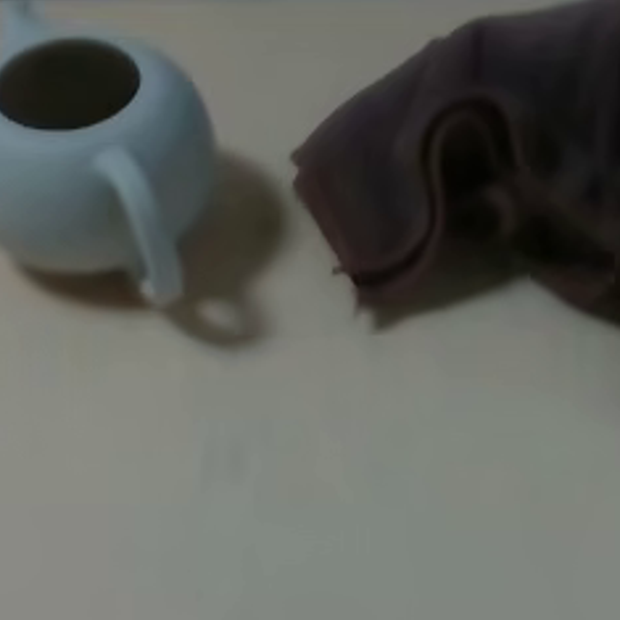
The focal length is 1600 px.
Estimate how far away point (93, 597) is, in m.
0.471
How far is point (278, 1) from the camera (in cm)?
66.0
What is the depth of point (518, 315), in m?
0.542
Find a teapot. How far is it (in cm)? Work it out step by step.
Position in the image: (80, 159)
Edge pixels: (48, 271), (122, 40)
Apparent size = √((122 − 48)² + (271 − 40)²) = 243 px
Physical size ≈ 8.3 cm
Distance = focal length × physical size / apparent size = 1600 × 8.3 / 243 = 54.7 cm
